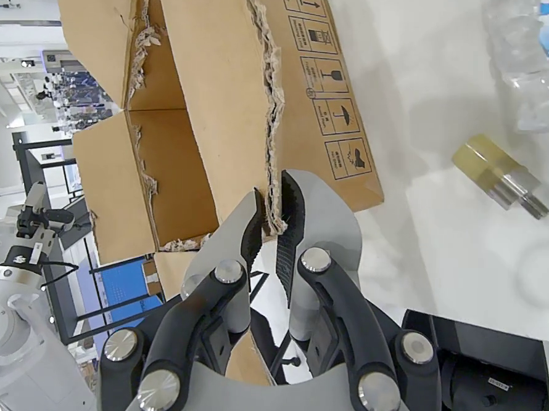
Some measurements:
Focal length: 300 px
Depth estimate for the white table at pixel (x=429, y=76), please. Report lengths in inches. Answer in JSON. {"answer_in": 8.4}
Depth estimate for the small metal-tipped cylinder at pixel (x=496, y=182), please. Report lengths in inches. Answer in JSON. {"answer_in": 6.8}
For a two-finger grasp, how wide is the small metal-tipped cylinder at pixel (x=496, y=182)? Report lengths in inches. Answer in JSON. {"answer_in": 1.0}
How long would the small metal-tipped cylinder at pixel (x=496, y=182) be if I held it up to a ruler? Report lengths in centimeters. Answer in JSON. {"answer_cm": 6.2}
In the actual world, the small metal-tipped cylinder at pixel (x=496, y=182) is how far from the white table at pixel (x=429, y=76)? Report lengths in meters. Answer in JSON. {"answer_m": 0.092}
